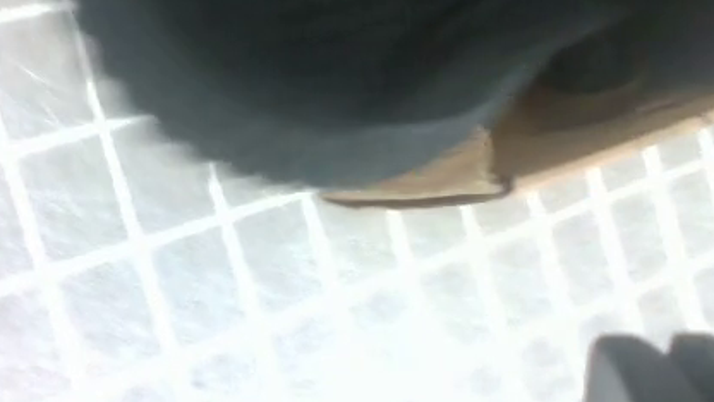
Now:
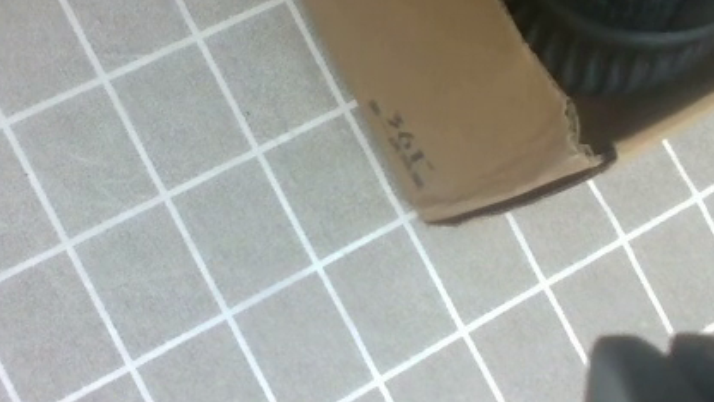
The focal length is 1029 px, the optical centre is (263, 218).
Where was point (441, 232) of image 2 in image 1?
[338, 211]
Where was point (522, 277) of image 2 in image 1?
[387, 261]
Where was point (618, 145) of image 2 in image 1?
[519, 179]
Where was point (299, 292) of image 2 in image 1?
[204, 238]
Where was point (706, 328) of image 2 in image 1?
[525, 332]
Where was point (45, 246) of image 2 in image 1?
out of view
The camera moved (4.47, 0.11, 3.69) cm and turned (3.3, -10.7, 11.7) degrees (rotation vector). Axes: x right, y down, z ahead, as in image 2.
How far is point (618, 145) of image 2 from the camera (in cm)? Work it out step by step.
Same point in image 1: (519, 179)
Lens distortion: small
With the camera's turn undone = (519, 179) rotated by (-3.3, 10.7, -11.7) degrees = (725, 163)
Disparity in x = 725 - 618 = 107 px
Pixels from centre = 725 - 263 = 462 px
Depth = (focal length · move right - pixels from centre · move ahead) / disparity = (1029 · 4.47 - 462 · 3.69) / 107 = (4599.63 - 1704.78) / 107 = 2894.85 / 107 = 27.1 cm
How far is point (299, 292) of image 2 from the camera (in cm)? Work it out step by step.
Same point in image 1: (204, 238)
Lens distortion: small
With the camera's turn undone = (204, 238) rotated by (-3.3, 10.7, -11.7) degrees = (407, 289)
Disparity in x = 407 - 299 = 108 px
Pixels from centre = 407 - 263 = 144 px
Depth = (focal length · move right - pixels from centre · move ahead) / disparity = (1029 · 4.47 - 144 · 3.69) / 108 = (4599.63 - 531.36) / 108 = 4068.27 / 108 = 37.7 cm
